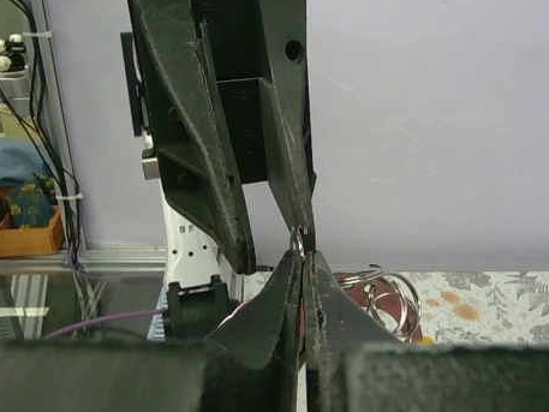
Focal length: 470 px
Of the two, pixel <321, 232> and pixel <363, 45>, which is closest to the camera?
pixel <363, 45>

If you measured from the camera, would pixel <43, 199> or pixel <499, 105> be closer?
pixel <499, 105>

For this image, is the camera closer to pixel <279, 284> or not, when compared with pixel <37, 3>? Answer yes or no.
yes

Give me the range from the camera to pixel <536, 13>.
approx. 0.695 m

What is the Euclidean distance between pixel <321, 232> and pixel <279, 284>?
approx. 0.770 m

